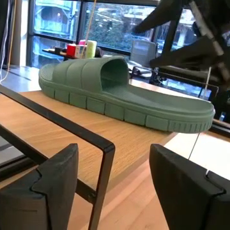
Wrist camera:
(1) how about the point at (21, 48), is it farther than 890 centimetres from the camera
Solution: no
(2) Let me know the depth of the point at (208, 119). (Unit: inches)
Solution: 8.9 inches
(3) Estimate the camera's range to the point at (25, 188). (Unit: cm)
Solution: 5.9 centimetres
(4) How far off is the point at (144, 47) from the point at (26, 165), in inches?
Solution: 124.5 inches
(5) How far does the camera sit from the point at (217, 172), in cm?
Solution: 46.8 centimetres
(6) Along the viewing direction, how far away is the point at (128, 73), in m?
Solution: 0.303 metres
